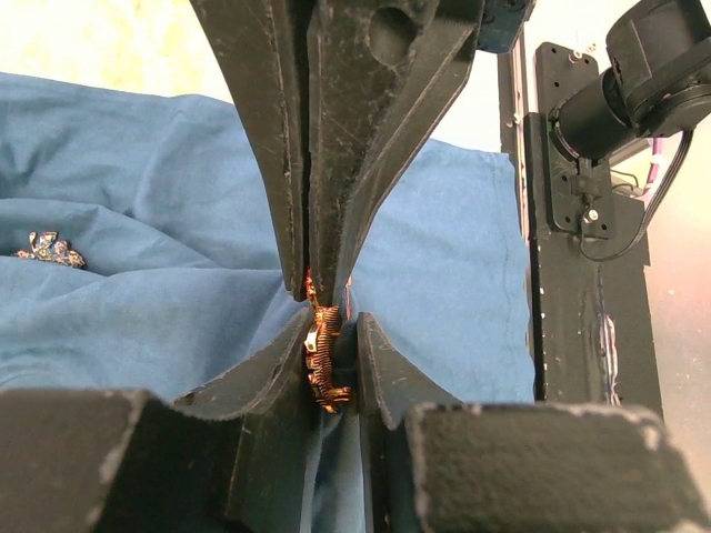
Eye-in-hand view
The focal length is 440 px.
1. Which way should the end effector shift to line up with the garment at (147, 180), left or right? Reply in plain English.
Left, I think.
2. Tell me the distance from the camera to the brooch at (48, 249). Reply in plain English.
Roughly 24.4 centimeters.
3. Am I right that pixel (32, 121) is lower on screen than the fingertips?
No.
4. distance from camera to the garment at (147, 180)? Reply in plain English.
Roughly 27.3 centimeters.
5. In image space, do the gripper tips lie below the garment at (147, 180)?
Yes.
